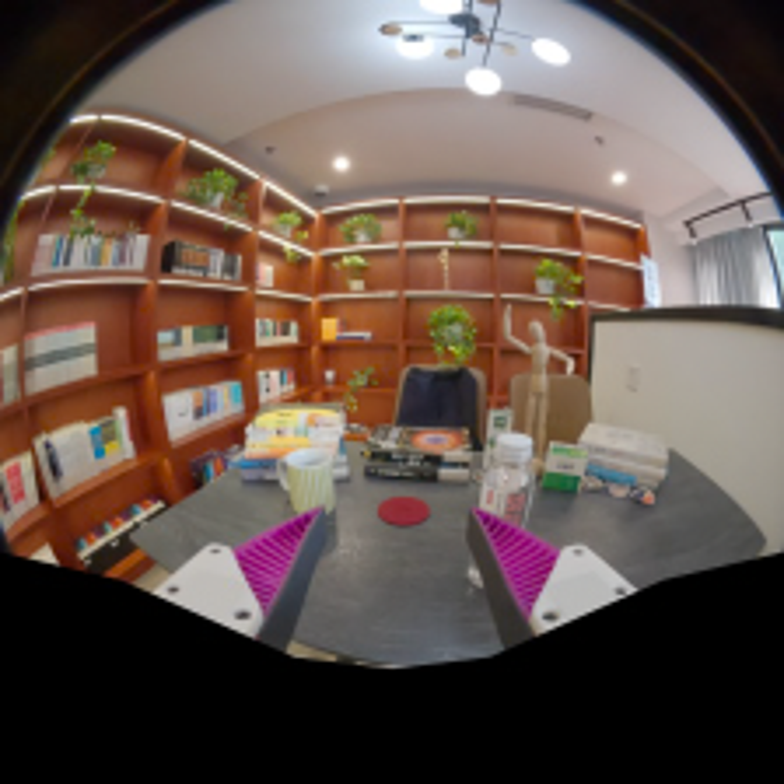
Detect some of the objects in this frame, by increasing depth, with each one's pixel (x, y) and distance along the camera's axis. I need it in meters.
1. clear plastic bottle: [509, 477], 0.277 m
2. striped mug: [306, 474], 0.445 m
3. red round coaster: [397, 509], 0.494 m
4. green and white box: [565, 463], 0.507 m
5. wooden mannequin figure: [537, 348], 0.561 m
6. chair: [568, 411], 1.154 m
7. green potted plant: [215, 187], 1.223 m
8. chair: [432, 393], 1.250 m
9. green potted plant: [558, 281], 2.084 m
10. green potted plant: [288, 222], 2.125 m
11. green potted plant: [460, 225], 2.235 m
12. green potted plant: [292, 253], 2.285 m
13. green potted plant: [453, 341], 2.322 m
14. green potted plant: [358, 229], 2.408 m
15. green potted plant: [355, 267], 2.567 m
16. wooden bookshelf: [327, 295], 2.621 m
17. green potted plant: [362, 379], 2.812 m

